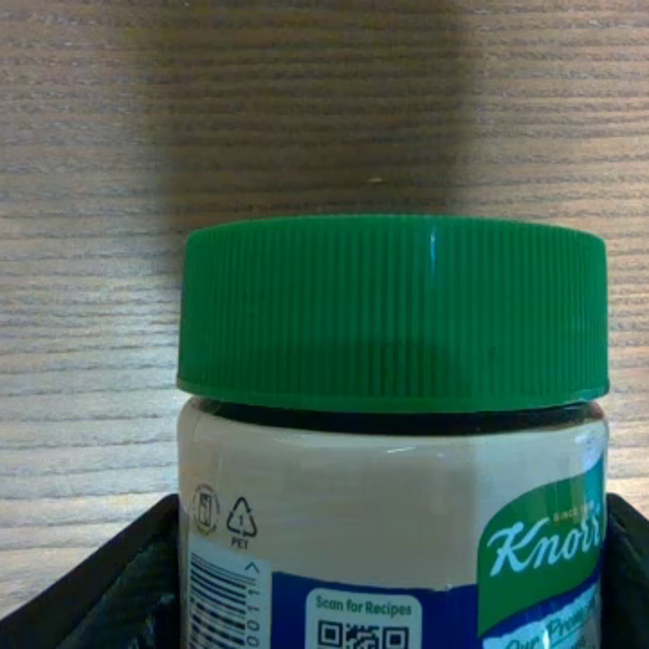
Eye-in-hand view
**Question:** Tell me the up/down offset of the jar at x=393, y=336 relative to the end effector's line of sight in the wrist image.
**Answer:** 4.3 centimetres up

